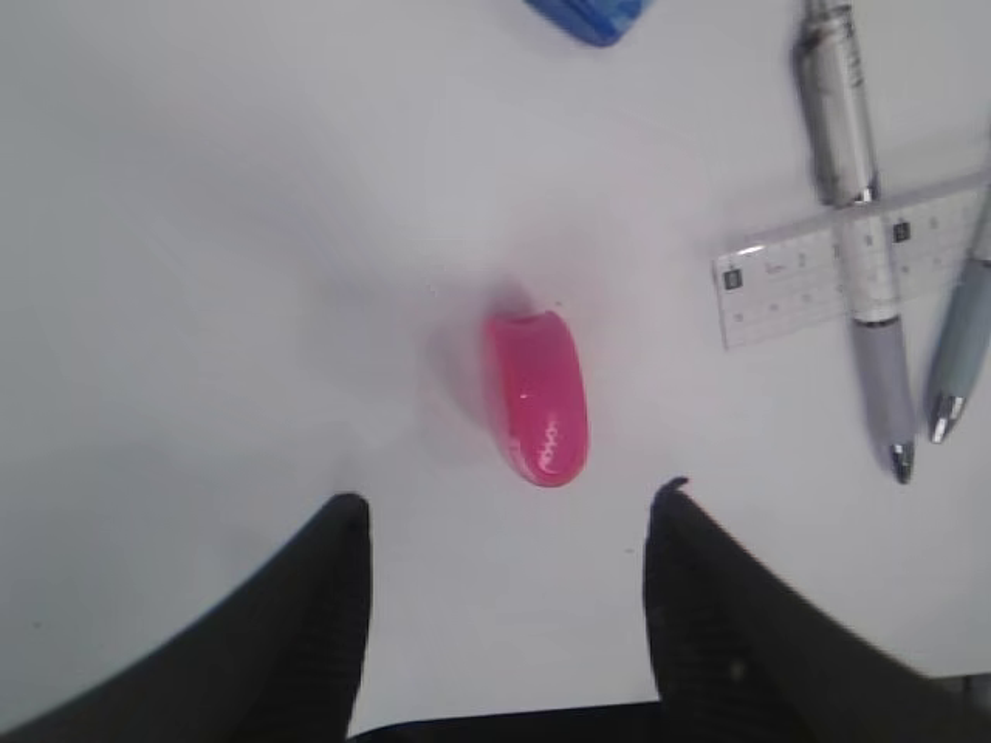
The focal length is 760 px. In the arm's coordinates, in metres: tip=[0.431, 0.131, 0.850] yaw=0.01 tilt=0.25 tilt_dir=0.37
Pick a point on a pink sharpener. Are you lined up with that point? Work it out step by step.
Pink sharpener: at (538, 414)
Where the gripper would land: (431, 380)
Error right in the image ≈ 0.018 m
Error up in the image ≈ 0.003 m
Image right, in the arm's axes = (cos(yaw), sin(yaw)) = (cos(0.01), sin(0.01)) = (1.000, 0.010)
Image up, in the arm's axes = (-sin(yaw), cos(yaw)) = (-0.010, 1.000)
Move = error right * image right + error up * image up = 0.018 * (1.000, 0.010) + 0.003 * (-0.010, 1.000) = (0.018, 0.003) m
Goal = tip + move = (0.431, 0.131) + (0.018, 0.003) = (0.449, 0.134) m
Distance to move = sqrt(0.018^2 + 0.003^2) = 0.018 m
Lined up (within 0.02 m)? 0.018 < 0.02, so yes
